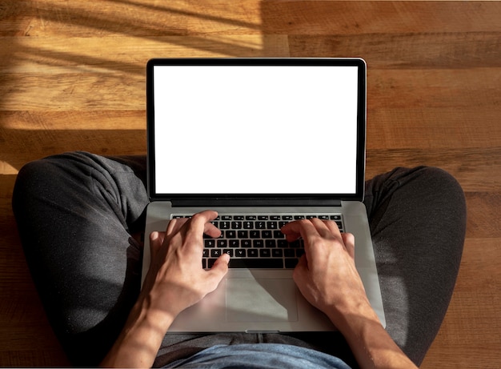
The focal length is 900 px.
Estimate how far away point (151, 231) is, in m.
1.46
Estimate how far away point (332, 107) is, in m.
1.45
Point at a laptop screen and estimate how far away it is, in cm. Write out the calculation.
Location: (255, 126)
Edge pixels: (148, 128), (364, 126)
Span in the image = sqrt((364 - 148)**2 + (128 - 126)**2) = 216 px
Actual span ~ 35.0 cm
Depth = focal length * actual span / span in the image = 900 * 35.0 / 216 = 145.8 cm
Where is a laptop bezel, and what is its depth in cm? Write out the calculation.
Location: (259, 197)
Edge pixels: (147, 141), (365, 136)
Span in the image = sqrt((365 - 147)**2 + (141 - 136)**2) = 218 px
Actual span ~ 35.4 cm
Depth = focal length * actual span / span in the image = 900 * 35.4 / 218 = 146.1 cm
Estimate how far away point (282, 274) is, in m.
1.41
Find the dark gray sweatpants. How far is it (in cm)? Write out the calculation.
Location: (109, 258)
Edge pixels: (22, 245), (458, 261)
Span in the image = sqrt((458 - 22)**2 + (261 - 245)**2) = 436 px
Actual span ~ 69.8 cm
Depth = focal length * actual span / span in the image = 900 * 69.8 / 436 = 144.1 cm
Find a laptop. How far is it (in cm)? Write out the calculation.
Location: (258, 176)
Edge pixels: (246, 58), (274, 330)
Span in the image = sqrt((274 - 246)**2 + (330 - 58)**2) = 273 px
Actual span ~ 44.0 cm
Depth = focal length * actual span / span in the image = 900 * 44.0 / 273 = 145.1 cm
